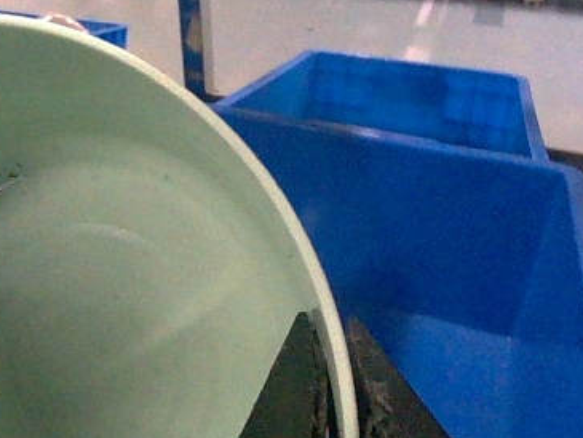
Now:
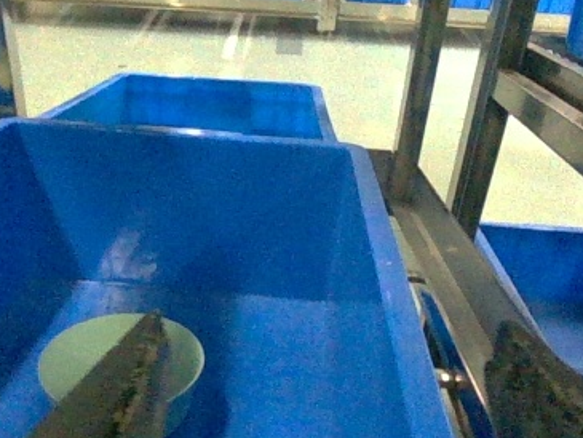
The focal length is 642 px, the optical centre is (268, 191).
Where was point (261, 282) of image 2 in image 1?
[439, 303]
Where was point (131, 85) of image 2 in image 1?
[319, 64]
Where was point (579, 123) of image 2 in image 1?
out of view
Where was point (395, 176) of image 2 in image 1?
out of view
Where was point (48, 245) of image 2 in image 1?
hidden
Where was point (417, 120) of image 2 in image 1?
out of view
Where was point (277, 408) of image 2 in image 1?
out of view
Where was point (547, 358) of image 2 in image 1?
on the gripper
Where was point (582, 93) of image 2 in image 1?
out of view
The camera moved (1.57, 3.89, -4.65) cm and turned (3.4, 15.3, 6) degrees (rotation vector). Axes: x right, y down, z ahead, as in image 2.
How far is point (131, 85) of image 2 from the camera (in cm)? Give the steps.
Same point in image 1: (319, 64)
Lens distortion: small
Corrected for the turn = (319, 64) rotated by (-3.4, -15.3, -6) degrees = (135, 106)
Shift in y = 106 - 85 = 21 px
Pixels from centre = 106 - 191 = -85 px
Depth = (focal length * move down - pixels from centre * move ahead) / shift = (642 * 3.89 - (-85) * (-4.65)) / 21 = (2497.38 - 395.25) / 21 = 2102.13 / 21 = 100.1 cm
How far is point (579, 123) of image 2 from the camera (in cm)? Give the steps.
Same point in image 1: out of view, so can't triangulate
Depth by eye: about 66.8 cm
